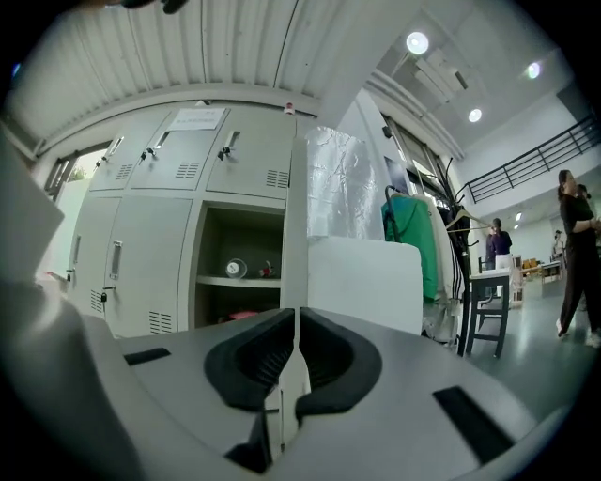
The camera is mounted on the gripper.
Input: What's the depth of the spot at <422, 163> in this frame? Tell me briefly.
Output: Estimated at 260.9cm.
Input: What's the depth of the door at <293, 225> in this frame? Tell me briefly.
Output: Estimated at 11.5cm.
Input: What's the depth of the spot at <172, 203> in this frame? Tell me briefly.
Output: Estimated at 32.4cm.
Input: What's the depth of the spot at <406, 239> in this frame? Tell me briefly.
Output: Estimated at 80.9cm.
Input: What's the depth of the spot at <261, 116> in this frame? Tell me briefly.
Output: Estimated at 48.3cm.
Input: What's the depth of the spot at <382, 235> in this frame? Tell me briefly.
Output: Estimated at 61.5cm.
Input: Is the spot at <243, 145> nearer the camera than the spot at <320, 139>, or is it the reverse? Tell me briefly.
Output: That's the spot at <243, 145>.
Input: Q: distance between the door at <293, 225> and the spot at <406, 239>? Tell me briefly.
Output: Estimated: 99.8cm.
